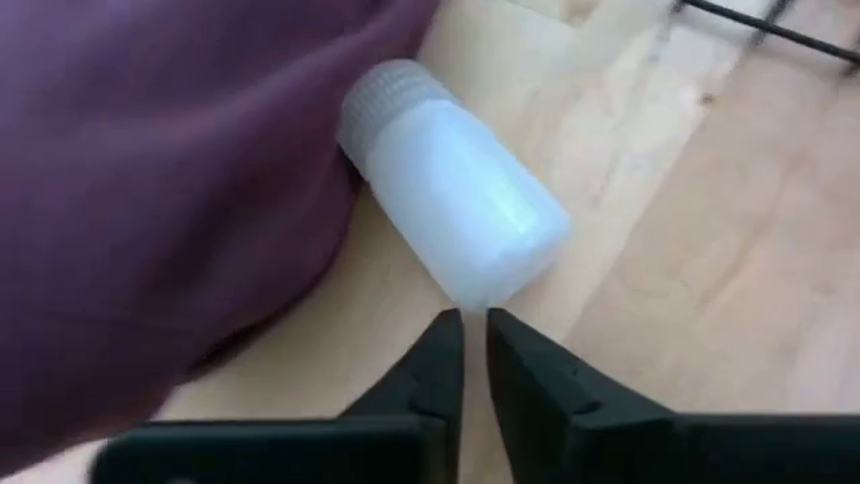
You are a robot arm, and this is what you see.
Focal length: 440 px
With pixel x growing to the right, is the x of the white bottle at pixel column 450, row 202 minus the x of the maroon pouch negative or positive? positive
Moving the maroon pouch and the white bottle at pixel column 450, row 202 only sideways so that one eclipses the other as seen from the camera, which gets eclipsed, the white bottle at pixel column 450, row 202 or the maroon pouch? the white bottle
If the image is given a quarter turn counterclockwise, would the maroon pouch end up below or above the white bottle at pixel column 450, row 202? below
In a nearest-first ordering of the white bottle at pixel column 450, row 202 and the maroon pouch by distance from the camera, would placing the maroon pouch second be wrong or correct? wrong
